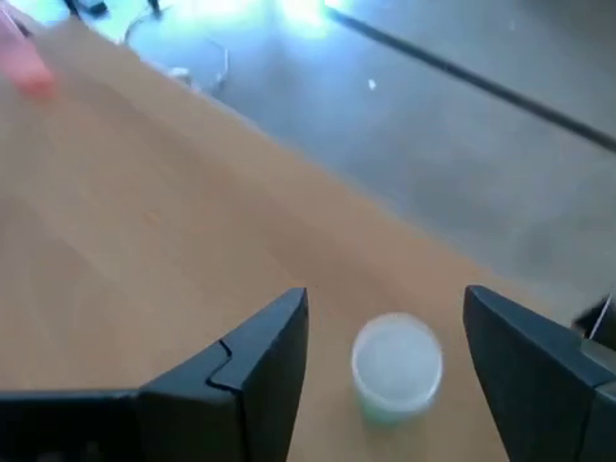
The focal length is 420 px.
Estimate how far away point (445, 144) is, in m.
1.56
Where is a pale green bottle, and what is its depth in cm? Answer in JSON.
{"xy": [397, 367], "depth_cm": 11.9}
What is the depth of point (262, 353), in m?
0.07
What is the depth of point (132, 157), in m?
0.24
